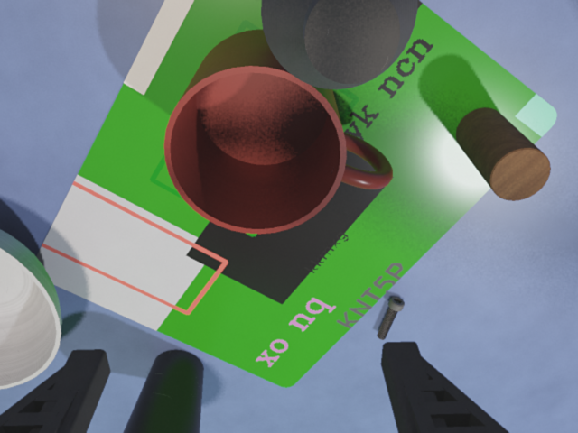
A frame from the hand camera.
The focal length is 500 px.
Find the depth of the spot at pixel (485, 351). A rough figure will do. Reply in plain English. About 44cm.
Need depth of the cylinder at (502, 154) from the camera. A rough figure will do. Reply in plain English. About 27cm from the camera.
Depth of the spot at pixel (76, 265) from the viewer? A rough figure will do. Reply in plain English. It's about 39cm away.
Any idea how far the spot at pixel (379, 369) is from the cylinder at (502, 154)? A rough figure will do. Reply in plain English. ~25cm
